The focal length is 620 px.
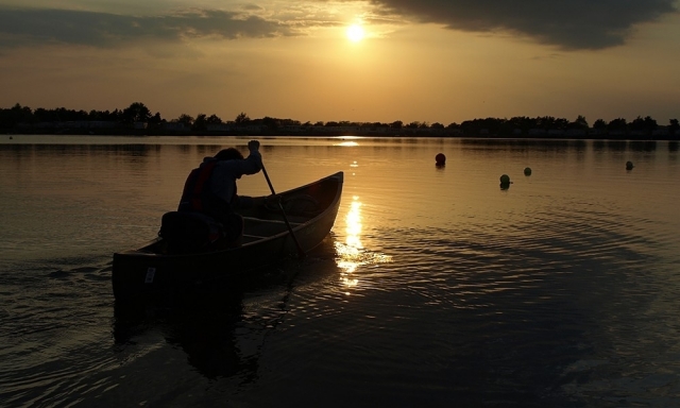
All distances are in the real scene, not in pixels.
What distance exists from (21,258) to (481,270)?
8.62m

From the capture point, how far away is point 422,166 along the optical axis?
42875mm

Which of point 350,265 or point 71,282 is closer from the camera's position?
point 71,282

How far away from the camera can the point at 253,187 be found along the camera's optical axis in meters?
25.9

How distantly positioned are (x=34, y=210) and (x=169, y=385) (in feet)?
42.6

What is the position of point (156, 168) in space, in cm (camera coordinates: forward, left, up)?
(3538, 1049, 204)

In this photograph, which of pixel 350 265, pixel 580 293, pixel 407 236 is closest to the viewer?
pixel 580 293

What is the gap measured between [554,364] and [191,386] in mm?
4133

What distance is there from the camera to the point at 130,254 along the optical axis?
8992 mm

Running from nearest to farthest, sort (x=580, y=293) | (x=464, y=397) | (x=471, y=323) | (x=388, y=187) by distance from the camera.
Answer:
(x=464, y=397) → (x=471, y=323) → (x=580, y=293) → (x=388, y=187)

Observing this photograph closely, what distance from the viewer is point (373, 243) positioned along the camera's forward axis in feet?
46.8

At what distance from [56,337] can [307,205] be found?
8.54 meters

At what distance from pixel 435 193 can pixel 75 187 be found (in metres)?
14.0

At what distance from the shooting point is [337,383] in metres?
6.70

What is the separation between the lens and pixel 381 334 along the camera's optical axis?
819 cm

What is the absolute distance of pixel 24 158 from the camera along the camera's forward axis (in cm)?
4084

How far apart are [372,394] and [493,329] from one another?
8.73 feet

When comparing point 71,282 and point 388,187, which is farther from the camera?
point 388,187

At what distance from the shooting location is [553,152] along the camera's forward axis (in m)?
70.9

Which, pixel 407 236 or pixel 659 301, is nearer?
pixel 659 301

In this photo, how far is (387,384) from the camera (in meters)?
6.65

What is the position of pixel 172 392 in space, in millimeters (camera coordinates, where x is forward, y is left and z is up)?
(6387, 1730, -1950)

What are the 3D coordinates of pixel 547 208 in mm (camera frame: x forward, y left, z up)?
(20766, -6982, -161)
